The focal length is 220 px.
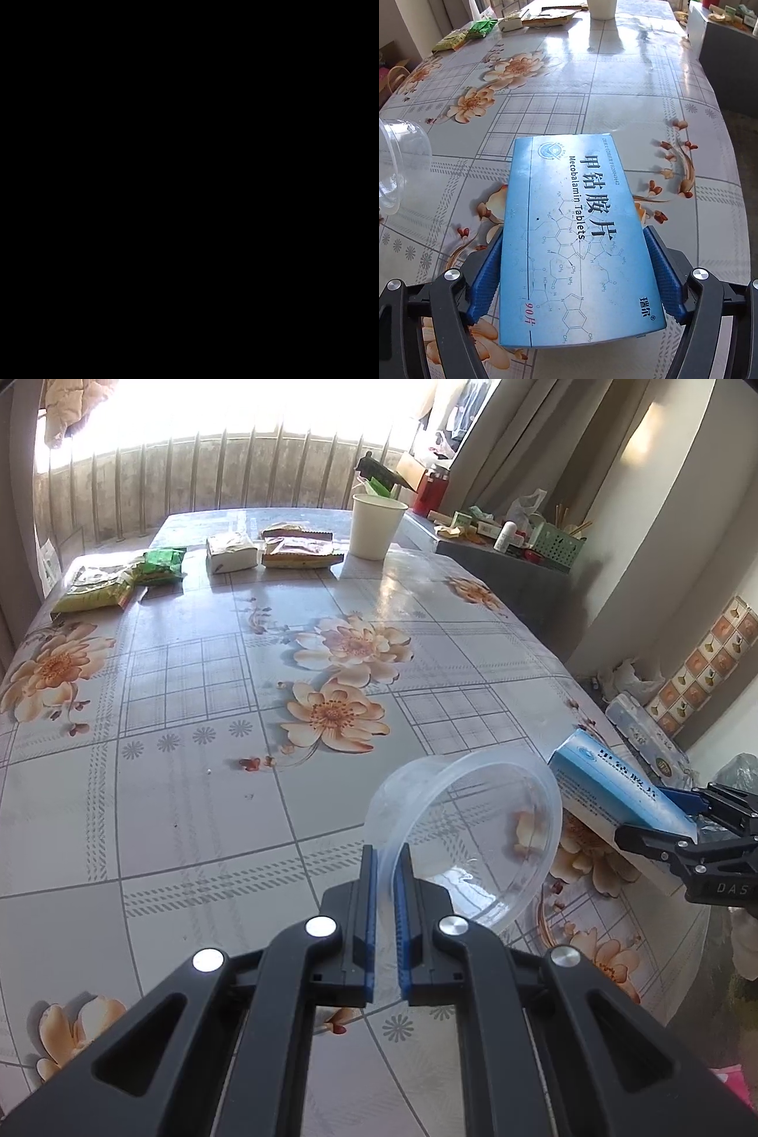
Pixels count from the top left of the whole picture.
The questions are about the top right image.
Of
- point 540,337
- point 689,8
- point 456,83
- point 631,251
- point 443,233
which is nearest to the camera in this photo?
point 540,337

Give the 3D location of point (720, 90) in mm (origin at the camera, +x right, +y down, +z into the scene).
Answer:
(650, -416, 700)

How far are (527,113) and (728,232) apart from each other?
0.22m

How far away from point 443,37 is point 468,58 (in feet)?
3.58

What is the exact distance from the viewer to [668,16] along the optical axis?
428 mm

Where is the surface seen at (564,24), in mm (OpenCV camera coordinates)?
(-11, -319, 338)

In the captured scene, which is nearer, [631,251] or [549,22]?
[631,251]

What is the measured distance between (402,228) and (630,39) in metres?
0.41

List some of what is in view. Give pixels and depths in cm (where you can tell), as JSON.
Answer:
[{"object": "blue tablet box", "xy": [568, 190], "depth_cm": 11.8}, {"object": "cup", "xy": [390, 162]}, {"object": "grey cabinet", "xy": [751, 65], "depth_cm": 52.5}]

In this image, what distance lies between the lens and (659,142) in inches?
7.02

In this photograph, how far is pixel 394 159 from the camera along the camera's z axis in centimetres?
11.7

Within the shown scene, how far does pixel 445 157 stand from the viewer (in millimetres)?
209

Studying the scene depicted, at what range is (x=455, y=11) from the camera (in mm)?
813

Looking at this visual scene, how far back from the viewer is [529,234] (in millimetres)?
102

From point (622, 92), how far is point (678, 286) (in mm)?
206

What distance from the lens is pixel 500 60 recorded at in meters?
0.29

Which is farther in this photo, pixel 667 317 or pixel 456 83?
pixel 456 83

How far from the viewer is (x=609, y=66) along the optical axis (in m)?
0.24
